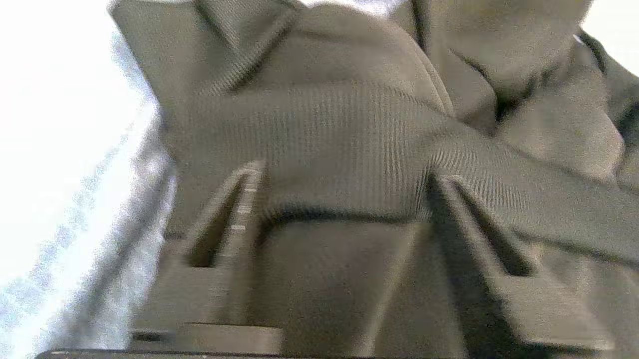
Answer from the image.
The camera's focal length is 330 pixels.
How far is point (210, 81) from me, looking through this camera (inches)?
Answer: 5.6 in.
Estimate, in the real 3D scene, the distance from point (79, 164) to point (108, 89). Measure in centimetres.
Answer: 3.6 cm.
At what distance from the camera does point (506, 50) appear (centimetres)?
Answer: 18.7 cm.
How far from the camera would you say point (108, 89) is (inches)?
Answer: 5.4 in.
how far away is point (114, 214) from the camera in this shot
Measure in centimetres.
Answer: 12.3 cm.
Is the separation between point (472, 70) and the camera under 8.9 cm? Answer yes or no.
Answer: No.
